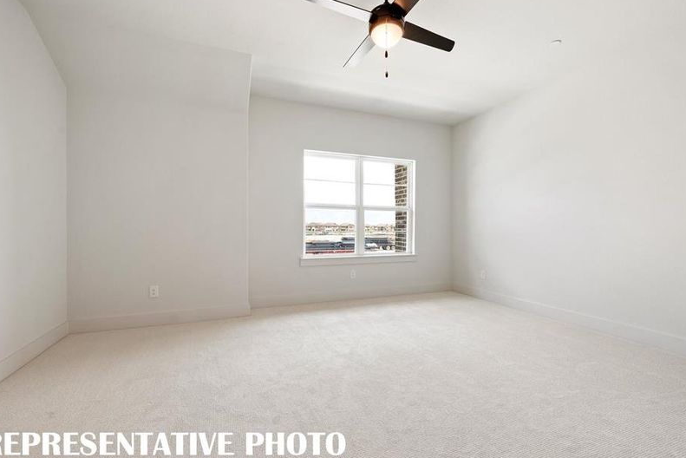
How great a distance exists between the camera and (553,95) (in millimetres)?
3655

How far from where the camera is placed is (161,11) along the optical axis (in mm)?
2556

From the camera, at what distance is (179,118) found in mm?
3561

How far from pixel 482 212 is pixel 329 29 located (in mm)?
3326

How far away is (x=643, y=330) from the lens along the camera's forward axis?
9.50 feet

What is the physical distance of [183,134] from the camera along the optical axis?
11.7 feet

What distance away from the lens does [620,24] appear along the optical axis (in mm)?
2594

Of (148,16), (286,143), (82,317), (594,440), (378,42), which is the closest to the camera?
(594,440)

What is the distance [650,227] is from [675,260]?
33 centimetres

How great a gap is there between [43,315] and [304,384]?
2.39 m

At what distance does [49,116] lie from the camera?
2.86m

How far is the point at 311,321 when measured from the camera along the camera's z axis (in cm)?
359

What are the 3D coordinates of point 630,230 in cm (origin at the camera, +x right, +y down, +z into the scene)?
(275, 1, 299)

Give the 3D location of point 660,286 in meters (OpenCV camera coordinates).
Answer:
(2.83, 0.51, 2.79)

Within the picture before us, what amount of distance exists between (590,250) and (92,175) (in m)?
5.18

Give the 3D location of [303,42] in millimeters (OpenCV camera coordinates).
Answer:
(-368, -1745, 2959)

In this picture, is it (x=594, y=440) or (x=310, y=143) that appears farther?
(x=310, y=143)

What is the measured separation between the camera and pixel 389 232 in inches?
202

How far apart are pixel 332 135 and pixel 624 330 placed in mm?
3984

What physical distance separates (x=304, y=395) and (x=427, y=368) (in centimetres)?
95

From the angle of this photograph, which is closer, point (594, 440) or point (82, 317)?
point (594, 440)

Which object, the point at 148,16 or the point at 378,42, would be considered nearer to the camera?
the point at 378,42

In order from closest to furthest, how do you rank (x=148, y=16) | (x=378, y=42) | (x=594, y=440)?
(x=594, y=440) < (x=378, y=42) < (x=148, y=16)
